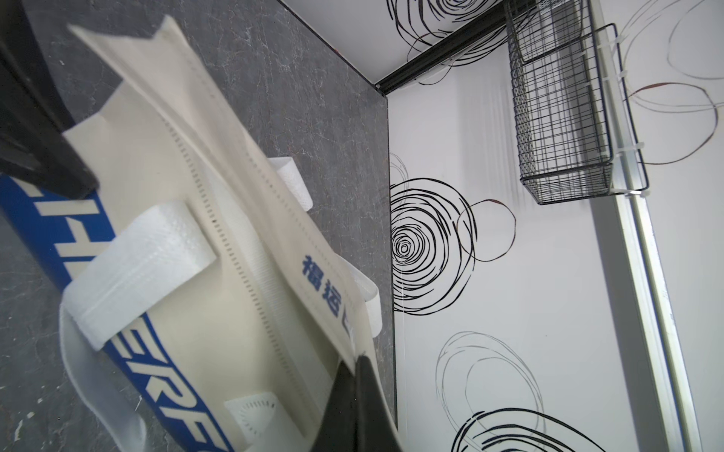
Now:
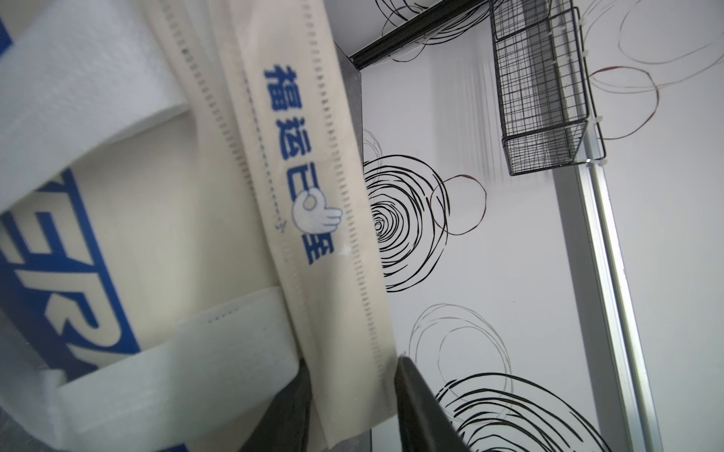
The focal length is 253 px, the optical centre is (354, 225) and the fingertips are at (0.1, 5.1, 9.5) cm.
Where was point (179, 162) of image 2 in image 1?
[207, 297]
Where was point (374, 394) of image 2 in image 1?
out of view
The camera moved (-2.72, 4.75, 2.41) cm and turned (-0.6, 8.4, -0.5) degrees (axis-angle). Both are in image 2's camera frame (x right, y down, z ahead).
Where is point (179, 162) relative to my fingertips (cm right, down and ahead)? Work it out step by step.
Same point in image 1: (207, 297)
Lens distortion: small, but non-square pixels can throw off triangulation
Depth ≈ 7.8 cm
Right of the camera = (x - centre x) * depth / focal length = (179 - 354) * 7.8 / 253 = -5.4 cm
Down from the camera = (y - centre y) * depth / focal length = (162 - 225) * 7.8 / 253 = -1.9 cm
From the fingertips = (right, down, depth) - fingertips = (-5.4, -1.9, 7.8) - (0.1, 5.1, 9.5) = (-5.5, -7.0, -1.7) cm
Would closing now pinch that exact spot? no
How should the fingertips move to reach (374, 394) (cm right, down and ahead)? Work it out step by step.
Same point in image 1: out of view, so can't triangulate
Depth ≈ 9.9 cm
Right of the camera ≈ 0.8 cm
Down from the camera ≈ 6.2 cm
From the fingertips = (right, down, depth) - fingertips = (0.8, 6.2, 9.9) - (0.1, 5.1, 9.5) = (0.7, 1.1, 0.4) cm
Would closing now pinch that exact spot? maybe
